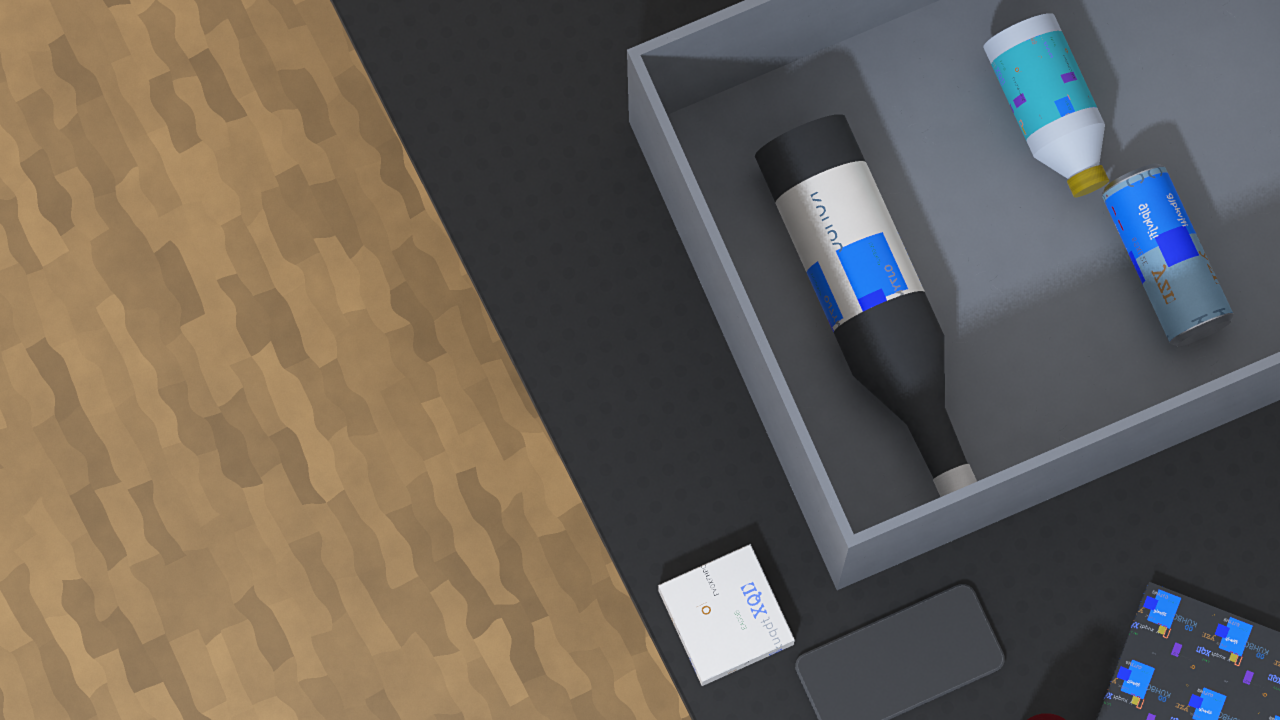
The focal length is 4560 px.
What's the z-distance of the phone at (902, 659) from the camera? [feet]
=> roughly 11.3 ft
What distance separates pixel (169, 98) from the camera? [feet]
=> roughly 14.1 ft
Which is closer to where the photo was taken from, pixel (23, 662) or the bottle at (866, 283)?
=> the bottle at (866, 283)
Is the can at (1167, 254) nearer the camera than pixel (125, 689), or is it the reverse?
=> the can at (1167, 254)
